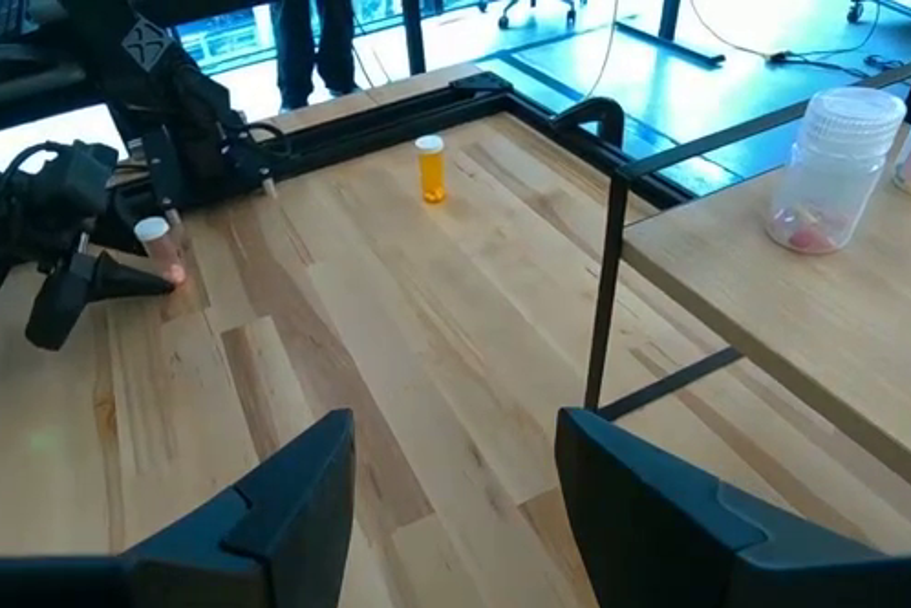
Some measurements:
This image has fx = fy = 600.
> Q: in the tool frame, how should the end effector translate to align with the white cap located at (x=855, y=116) in cm? Roughly is fine.
16cm to the right, 5cm up
> In the approach direction, what's the distance between the fingertips and the white cap located at (x=855, y=116) in cm? Roughly is fine.
approx. 14cm
